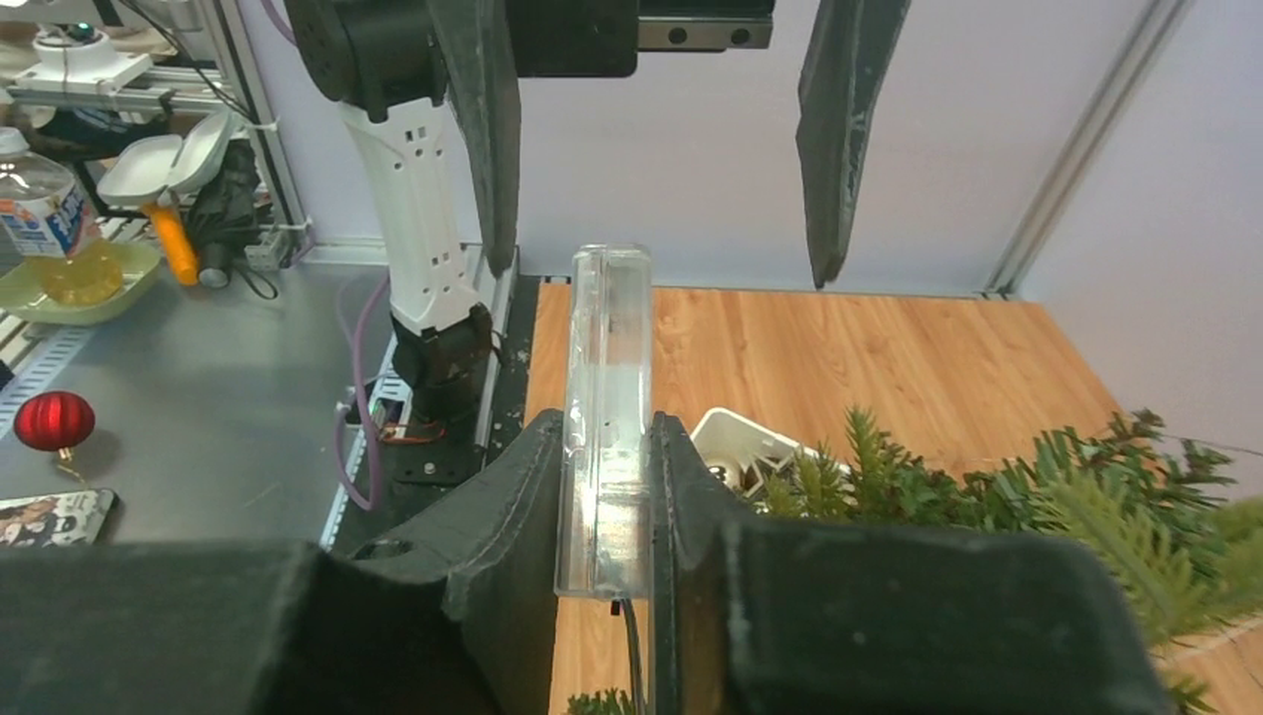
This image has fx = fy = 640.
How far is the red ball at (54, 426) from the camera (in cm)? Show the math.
Physical size ≈ 5.4 cm
Edge pixels: (54, 392), (54, 450)
Size in the image = 450 - 392 = 58 px
Depth = focal length · physical size / size in the image = 640 · 5.4 / 58 = 59.6 cm
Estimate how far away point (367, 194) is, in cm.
85.4
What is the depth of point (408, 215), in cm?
49.1
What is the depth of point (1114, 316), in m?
0.772
